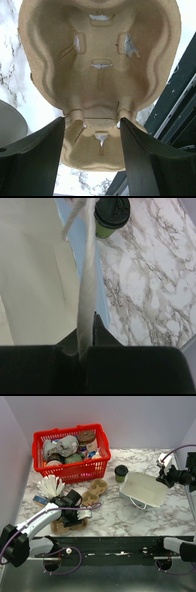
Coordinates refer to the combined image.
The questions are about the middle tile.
(1) what's the real distance pixel 172,342 to the cup at 110,216
Measure in millimetres. Tell me briefly.
Solution: roughly 415 millimetres
(2) Please determine whether pixel 149,284 is closer to the camera than the cup at 110,216.
Solution: nope
(3) Which of pixel 133,324 and pixel 104,336 is at the front, depth-wise? Tell me briefly.
Solution: pixel 104,336
(4) Are the camera and pixel 172,342 separated by more than 300 millimetres?
Solution: yep
(5) Quick check: how far is pixel 149,284 from pixel 193,356? Measure in millimetres. Tell me briefly.
Solution: About 280 millimetres.
(6) Please compare pixel 193,356 and pixel 61,366 and say which is nearer to the camera. Answer in a sentence.
Solution: The closer one is pixel 61,366.
(7) Is pixel 178,242 less than 300 millimetres away from where the picture was taken?
Solution: nope
